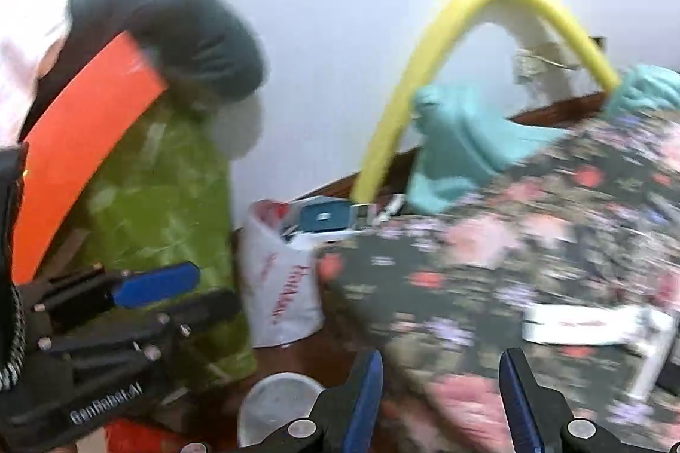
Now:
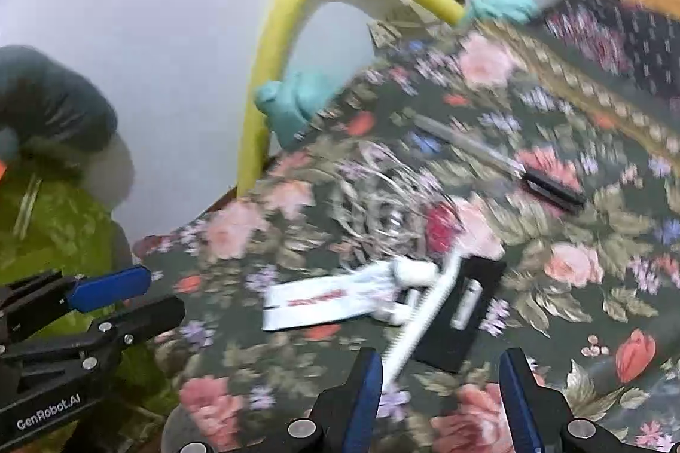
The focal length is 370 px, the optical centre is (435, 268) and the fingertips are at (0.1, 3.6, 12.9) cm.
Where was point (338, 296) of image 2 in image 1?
[599, 325]
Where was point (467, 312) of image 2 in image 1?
out of view
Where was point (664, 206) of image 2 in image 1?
out of view
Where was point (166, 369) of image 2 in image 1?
[414, 361]
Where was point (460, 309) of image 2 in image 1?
[679, 351]
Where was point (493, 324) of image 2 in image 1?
out of view
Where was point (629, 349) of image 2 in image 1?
out of view
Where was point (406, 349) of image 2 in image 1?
[649, 376]
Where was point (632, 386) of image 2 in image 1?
out of view
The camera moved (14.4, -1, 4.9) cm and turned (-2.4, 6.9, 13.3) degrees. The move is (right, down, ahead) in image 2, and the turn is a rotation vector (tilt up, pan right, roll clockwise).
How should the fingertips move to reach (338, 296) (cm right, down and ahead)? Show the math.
In image 1: (599, 325)
Lens distortion: too large to triangulate
Depth by eye ~ 20.4 cm
Right of the camera ~ -5.5 cm
Down from the camera ~ 1.6 cm
Offset = (right, down, depth) - fingertips = (-5.5, 1.6, 20.4) - (0.1, 3.6, 12.9) = (-5.6, -2.0, 7.5) cm
Is that point where the fingertips would close? no
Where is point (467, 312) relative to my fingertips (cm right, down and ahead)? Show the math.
In image 1: out of view, so can't triangulate
Depth by eye ~ 19.2 cm
Right of the camera = (x - centre x) * depth / focal length = (467 - 435) * 19.2 / 370 = 1.7 cm
Down from the camera = (y - centre y) * depth / focal length = (312 - 268) * 19.2 / 370 = 2.3 cm
Offset = (right, down, depth) - fingertips = (1.7, 2.3, 19.2) - (0.1, 3.6, 12.9) = (1.6, -1.3, 6.3) cm
Is that point where the fingertips would close? no
